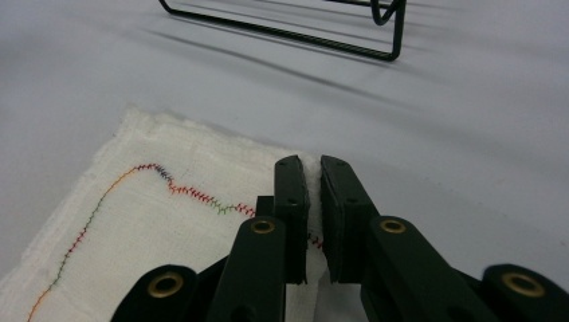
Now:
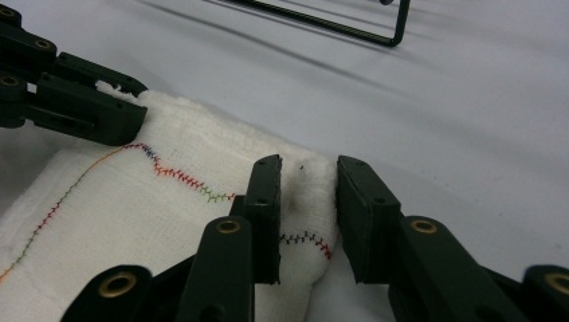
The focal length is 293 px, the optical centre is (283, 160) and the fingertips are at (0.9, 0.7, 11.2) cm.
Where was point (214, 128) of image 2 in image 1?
[217, 145]
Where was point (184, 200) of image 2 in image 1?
[197, 215]
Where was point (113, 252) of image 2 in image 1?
[138, 268]
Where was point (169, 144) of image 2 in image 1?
[181, 164]
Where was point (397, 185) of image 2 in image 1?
[405, 192]
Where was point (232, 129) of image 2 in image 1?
[233, 144]
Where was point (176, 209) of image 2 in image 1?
[191, 224]
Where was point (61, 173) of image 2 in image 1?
[82, 199]
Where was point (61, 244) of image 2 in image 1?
[91, 264]
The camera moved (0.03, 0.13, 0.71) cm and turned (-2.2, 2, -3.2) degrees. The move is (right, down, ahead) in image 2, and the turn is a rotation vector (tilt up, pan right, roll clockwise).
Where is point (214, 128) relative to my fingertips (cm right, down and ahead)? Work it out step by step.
Match in image 1: (217, 145)
Lens distortion: small
Without the rotation = (217, 145) rotated by (2.2, -2, 3.2) degrees = (207, 130)
Disparity in x = 207 - 214 = -7 px, too small to triangulate
Depth ≈ 12.3 cm
Right of the camera = (x - centre x) · depth / focal length = (214 - 283) · 12.3 / 293 = -2.9 cm
Down from the camera = (y - centre y) · depth / focal length = (128 - 160) · 12.3 / 293 = -1.3 cm
From the fingertips = (right, down, depth) - fingertips = (-2.9, -1.3, 12.3) - (0.9, 0.7, 11.2) = (-3.8, -2.0, 1.1) cm
Between the fingers? no
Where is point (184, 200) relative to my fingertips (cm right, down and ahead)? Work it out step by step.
Match in image 1: (197, 215)
Lens distortion: small
Without the rotation = (197, 215) rotated by (2.2, -2, 3.2) degrees = (184, 199)
Disparity in y = 199 - 200 = -1 px, too small to triangulate
Depth ≈ 10.1 cm
Right of the camera = (x - centre x) · depth / focal length = (184 - 283) · 10.1 / 293 = -3.4 cm
Down from the camera = (y - centre y) · depth / focal length = (200 - 160) · 10.1 / 293 = 1.4 cm
From the fingertips = (right, down, depth) - fingertips = (-3.4, 1.4, 10.1) - (0.9, 0.7, 11.2) = (-4.3, 0.7, -1.1) cm
Between the fingers? maybe
